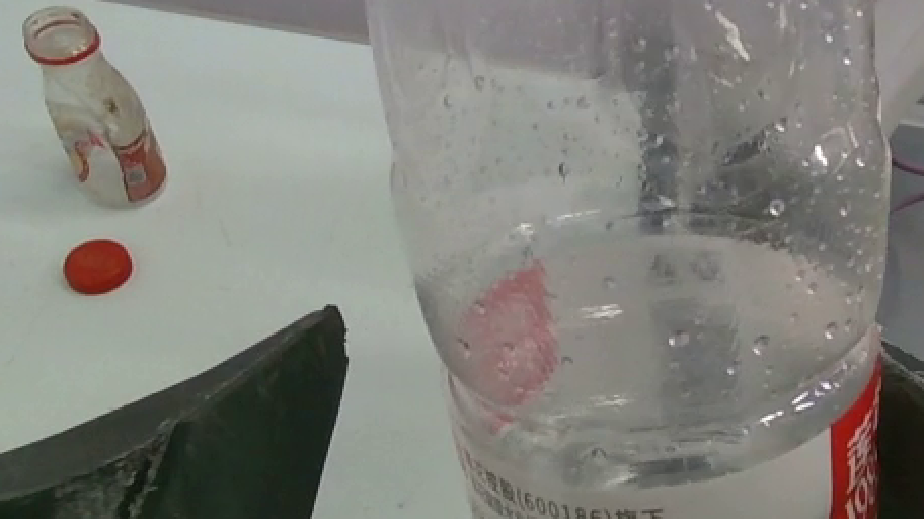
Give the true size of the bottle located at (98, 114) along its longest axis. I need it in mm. Measured end to end, the bottle located at (98, 114) is approximately 144 millimeters.
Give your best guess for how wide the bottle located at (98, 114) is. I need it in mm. The breadth of the bottle located at (98, 114) is about 57 millimeters.
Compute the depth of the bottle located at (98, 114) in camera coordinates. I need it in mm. The camera is separated from the bottle located at (98, 114) by 521 millimeters.
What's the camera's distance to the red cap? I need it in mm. The range from the camera to the red cap is 533 millimeters.
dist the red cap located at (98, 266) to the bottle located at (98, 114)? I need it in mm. The red cap located at (98, 266) and the bottle located at (98, 114) are 102 millimeters apart.
